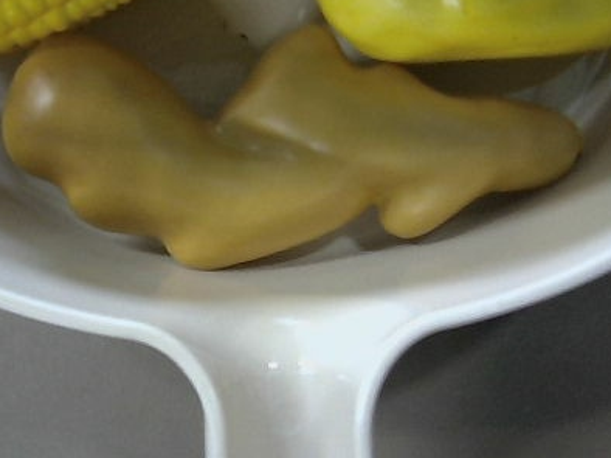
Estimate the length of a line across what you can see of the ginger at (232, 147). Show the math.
Physical size: about 13.1 cm
Edge pixels: (12, 155), (579, 137)
Size in pixels = sqrt((579 - 12)^2 + (155 - 137)^2) = 567 px
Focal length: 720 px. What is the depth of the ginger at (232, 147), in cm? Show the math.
Distance from the camera = focal length * physical size / size in pixels = 720 * 13.1 / 567 = 16.6 cm
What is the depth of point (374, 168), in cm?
16.2
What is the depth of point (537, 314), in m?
0.185
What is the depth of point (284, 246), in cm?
17.0
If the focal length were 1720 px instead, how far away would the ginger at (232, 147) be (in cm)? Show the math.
Distance from the camera = focal length * physical size / size in pixels = 1720 * 13.1 / 567 = 39.7 cm
